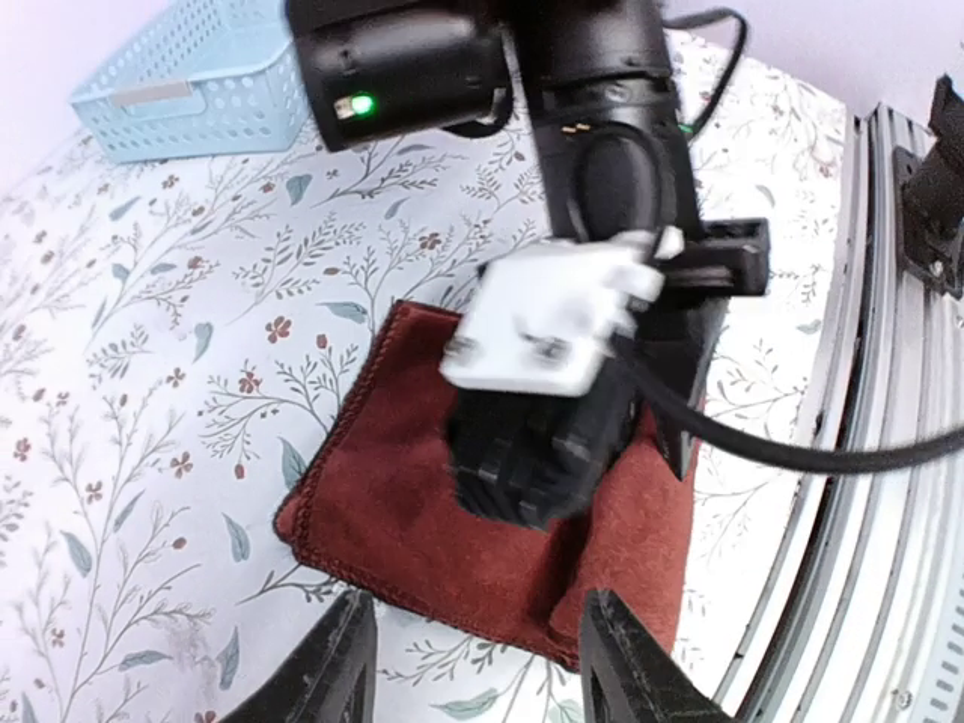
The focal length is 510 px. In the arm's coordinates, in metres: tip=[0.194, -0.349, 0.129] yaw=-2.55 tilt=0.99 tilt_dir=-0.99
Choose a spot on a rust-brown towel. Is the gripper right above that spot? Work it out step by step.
Rust-brown towel: pixel (372, 515)
Going straight down, the gripper lands at: (478, 624)
Offset right in the image ≈ -0.045 m
Offset up in the image ≈ 0.046 m
Image right, in the arm's axes = (cos(yaw), sin(yaw)) = (cos(-2.55), sin(-2.55)) = (-0.830, -0.558)
Image up, in the arm's axes = (-sin(yaw), cos(yaw)) = (0.558, -0.830)
Move = offset right × image right + offset up × image up = -0.045 × (-0.830, -0.558) + 0.046 × (0.558, -0.830) = (0.063, -0.013) m
Goal = tip + move = (0.194, -0.349) + (0.063, -0.013) = (0.257, -0.362) m
Distance to move = √(0.063² + (-0.013)²) = 0.064 m
Lined up (within 0.02 m)? 0.064 ≥ 0.02, so no
